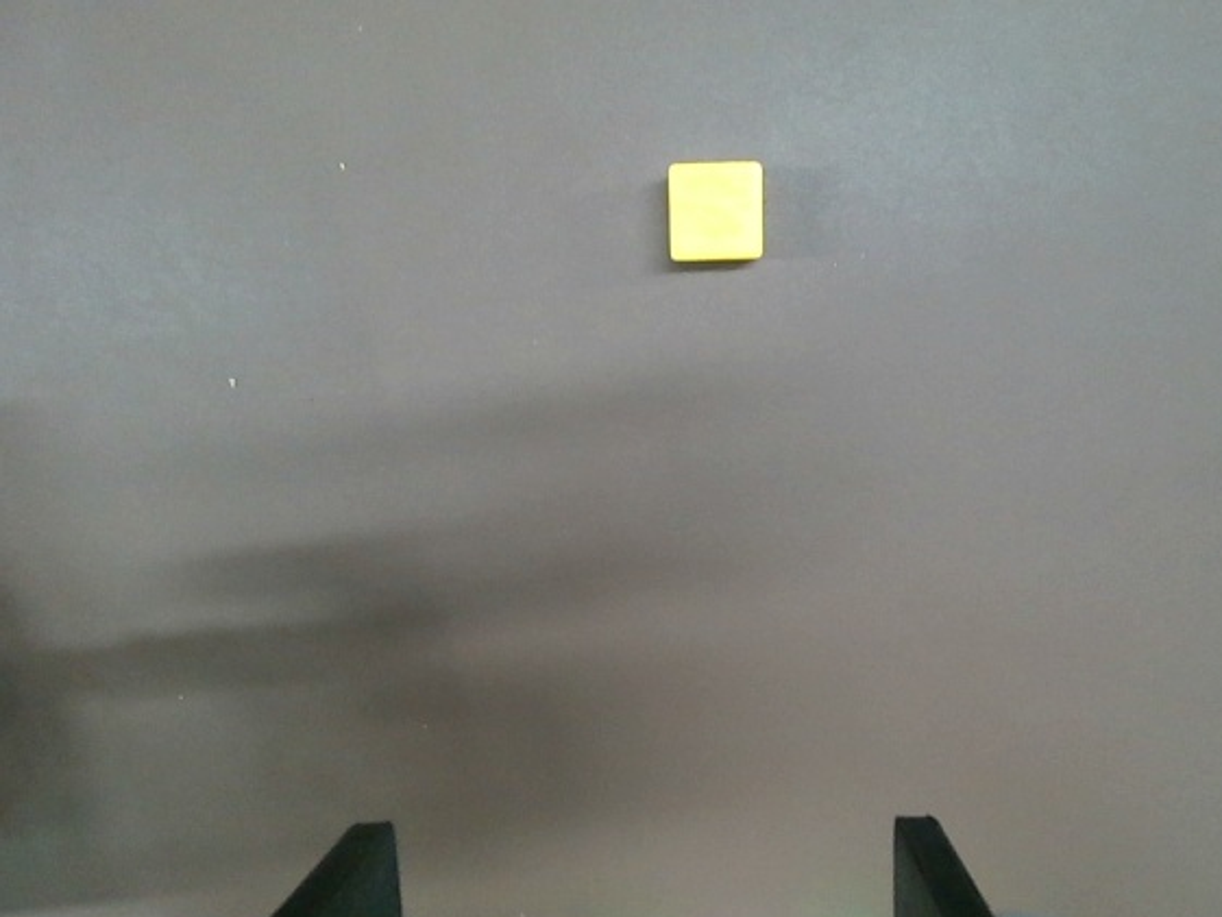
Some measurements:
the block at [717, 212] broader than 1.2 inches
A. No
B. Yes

B.

